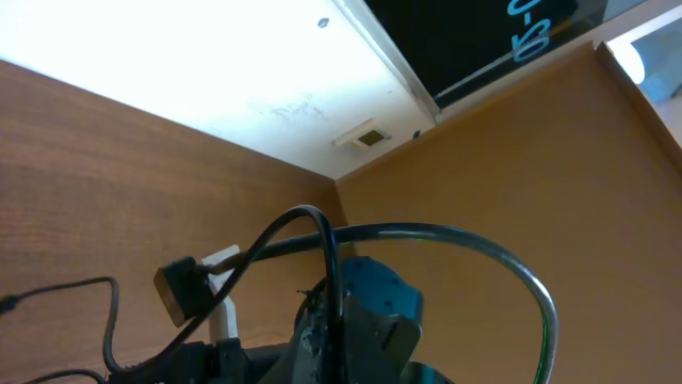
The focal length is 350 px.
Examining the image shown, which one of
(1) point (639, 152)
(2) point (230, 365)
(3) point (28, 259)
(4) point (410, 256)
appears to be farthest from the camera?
(4) point (410, 256)

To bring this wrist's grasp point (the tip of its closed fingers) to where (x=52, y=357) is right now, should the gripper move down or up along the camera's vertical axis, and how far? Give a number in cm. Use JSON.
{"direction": "down", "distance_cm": 13.9}

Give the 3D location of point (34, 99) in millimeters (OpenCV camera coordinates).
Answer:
(-405, -122, 452)

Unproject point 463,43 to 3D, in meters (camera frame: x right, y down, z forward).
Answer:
(0.269, -0.331, 0.763)

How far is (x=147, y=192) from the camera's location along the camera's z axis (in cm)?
53.7

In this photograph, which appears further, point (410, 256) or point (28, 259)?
point (410, 256)

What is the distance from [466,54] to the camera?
80.4 centimetres

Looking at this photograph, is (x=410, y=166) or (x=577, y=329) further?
(x=410, y=166)

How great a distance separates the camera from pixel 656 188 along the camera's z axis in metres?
0.71

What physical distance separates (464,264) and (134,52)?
0.83 metres

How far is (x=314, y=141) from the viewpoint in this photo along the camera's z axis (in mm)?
878

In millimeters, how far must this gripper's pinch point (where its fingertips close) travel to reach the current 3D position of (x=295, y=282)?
686

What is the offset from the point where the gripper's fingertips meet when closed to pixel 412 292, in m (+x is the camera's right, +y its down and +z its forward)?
(0.050, 0.036, 0.144)

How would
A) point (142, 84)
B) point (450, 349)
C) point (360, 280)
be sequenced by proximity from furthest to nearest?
point (450, 349)
point (142, 84)
point (360, 280)

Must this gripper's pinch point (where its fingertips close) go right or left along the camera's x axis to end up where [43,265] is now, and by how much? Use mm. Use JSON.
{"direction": "left", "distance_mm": 334}

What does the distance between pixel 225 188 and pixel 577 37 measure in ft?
2.97

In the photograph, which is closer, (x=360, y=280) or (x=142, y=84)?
(x=360, y=280)

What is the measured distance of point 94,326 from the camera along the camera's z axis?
401mm

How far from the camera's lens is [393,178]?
1049 mm

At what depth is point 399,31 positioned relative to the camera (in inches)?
26.61

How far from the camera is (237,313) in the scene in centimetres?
58.6

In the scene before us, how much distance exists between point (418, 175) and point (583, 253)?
0.44 metres

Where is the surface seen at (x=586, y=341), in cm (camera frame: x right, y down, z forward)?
(52.8, 32.1, 73.7)

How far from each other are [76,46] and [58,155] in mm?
147

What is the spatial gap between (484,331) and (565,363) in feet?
0.57

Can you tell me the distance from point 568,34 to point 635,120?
257 millimetres

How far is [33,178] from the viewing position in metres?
0.41
